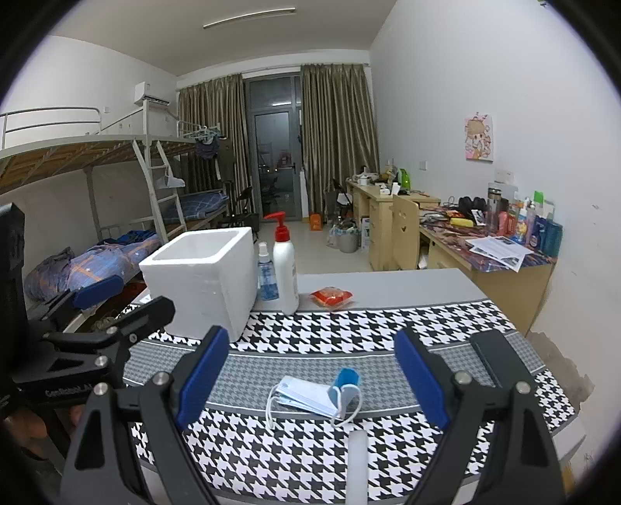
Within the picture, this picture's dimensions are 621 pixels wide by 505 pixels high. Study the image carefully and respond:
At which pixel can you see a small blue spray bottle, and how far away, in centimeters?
[267, 278], 50.5 centimeters

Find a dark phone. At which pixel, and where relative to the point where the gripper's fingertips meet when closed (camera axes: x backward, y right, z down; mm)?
(499, 356), offset (-151, 310, 114)

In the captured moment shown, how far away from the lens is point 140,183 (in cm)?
249.8

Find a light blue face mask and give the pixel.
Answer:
(311, 396)

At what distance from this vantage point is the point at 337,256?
262.3 centimetres

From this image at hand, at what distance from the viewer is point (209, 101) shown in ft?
9.953

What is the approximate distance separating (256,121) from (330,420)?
4.203 metres

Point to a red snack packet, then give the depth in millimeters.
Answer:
(332, 297), 475 millimeters

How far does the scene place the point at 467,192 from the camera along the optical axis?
1332 millimetres

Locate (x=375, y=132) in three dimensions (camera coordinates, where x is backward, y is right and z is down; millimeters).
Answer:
(-3293, 1037, -2125)

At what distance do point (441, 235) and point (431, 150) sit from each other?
136.8 cm

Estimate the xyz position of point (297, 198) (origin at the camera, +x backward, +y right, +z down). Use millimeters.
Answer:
(-3958, -241, -1137)

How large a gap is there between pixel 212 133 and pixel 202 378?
3.400 m

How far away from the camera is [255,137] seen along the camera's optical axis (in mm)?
3506

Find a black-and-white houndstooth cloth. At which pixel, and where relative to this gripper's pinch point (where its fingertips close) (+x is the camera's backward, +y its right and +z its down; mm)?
(311, 326), offset (-302, -1, 78)

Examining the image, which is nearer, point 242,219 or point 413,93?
point 413,93

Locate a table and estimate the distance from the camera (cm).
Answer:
[388, 282], 56.3 cm

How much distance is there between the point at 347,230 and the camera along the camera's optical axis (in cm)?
257.3

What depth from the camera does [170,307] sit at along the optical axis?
0.129 metres

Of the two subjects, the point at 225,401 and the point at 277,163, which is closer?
the point at 225,401

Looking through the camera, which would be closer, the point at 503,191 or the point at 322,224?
the point at 503,191

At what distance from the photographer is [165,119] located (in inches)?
110.54

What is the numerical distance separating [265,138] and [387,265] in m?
3.000
